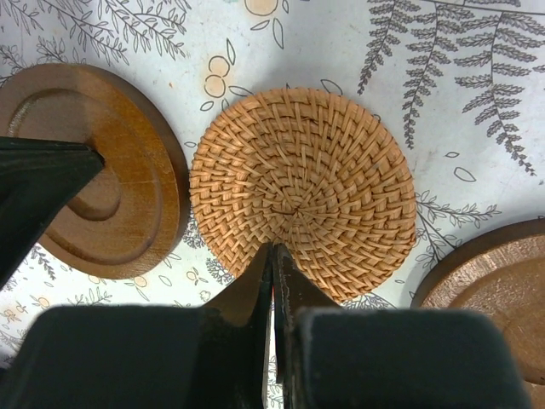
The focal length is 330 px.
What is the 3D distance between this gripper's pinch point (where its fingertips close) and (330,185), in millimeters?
39

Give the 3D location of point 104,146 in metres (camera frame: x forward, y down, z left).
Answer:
(0.154, -0.029, 0.080)

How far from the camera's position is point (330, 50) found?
121mm

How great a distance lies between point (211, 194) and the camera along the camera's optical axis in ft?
0.489

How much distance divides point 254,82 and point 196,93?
0.086ft

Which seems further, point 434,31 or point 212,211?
point 212,211

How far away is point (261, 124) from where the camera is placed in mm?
131

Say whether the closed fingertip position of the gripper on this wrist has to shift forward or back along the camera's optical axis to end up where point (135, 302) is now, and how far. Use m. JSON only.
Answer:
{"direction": "forward", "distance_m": 0.050}

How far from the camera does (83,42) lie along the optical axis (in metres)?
0.145

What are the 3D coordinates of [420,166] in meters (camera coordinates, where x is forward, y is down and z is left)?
(0.128, -0.016, -0.056)

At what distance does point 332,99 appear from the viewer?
4.76 inches

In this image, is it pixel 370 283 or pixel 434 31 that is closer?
pixel 434 31

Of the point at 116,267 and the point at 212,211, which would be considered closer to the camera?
the point at 212,211

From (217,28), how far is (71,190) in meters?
0.095

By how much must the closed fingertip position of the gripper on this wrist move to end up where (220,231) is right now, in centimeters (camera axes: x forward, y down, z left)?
(0.6, -0.8, 2.5)

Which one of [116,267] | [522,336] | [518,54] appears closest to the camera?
[518,54]

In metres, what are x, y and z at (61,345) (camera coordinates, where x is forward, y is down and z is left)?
(0.031, 0.013, 0.020)

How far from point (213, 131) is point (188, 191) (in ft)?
0.113

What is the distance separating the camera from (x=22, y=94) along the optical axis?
151 millimetres

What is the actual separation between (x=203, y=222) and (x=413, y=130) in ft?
0.319

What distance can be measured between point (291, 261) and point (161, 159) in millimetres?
74

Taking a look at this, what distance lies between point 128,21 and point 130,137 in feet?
0.155

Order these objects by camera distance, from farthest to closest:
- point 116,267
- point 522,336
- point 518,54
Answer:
point 116,267
point 522,336
point 518,54

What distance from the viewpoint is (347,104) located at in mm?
121

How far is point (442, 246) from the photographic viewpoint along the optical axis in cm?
13.7

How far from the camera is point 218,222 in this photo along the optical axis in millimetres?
153

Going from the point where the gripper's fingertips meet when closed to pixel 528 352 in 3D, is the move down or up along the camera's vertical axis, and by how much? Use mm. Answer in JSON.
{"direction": "down", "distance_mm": 42}
